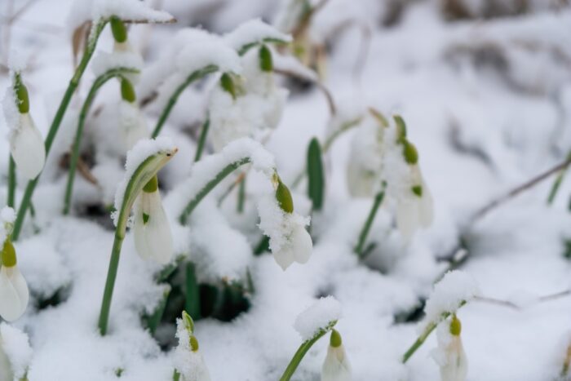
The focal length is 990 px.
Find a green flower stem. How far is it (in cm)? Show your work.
Position in the image: (58, 122)
Opposite edges: (12, 238), (100, 19)
Size in the image = sqrt((100 - 12)^2 + (238 - 19)^2) = 236 px
Actual size ≈ 8.4 cm
Distance from the camera = focal length * actual size / size in the image = 990 * 8.4 / 236 = 35.2 cm
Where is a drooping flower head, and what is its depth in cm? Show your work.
Position in the image: (152, 225)
Opposite edges: (147, 183), (157, 262)
Size in the image = sqrt((157 - 147)^2 + (262 - 183)^2) = 80 px
Actual size ≈ 2.6 cm
Distance from the camera = focal length * actual size / size in the image = 990 * 2.6 / 80 = 32.2 cm
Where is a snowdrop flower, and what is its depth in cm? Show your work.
Position in the image: (295, 234)
Opposite edges: (281, 180), (297, 262)
Size in the image = sqrt((297 - 281)^2 + (262 - 180)^2) = 84 px
Actual size ≈ 2.6 cm
Distance from the camera = focal length * actual size / size in the image = 990 * 2.6 / 84 = 30.6 cm
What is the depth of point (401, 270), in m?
0.433
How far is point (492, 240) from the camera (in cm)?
47.2
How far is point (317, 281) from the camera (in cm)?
40.9
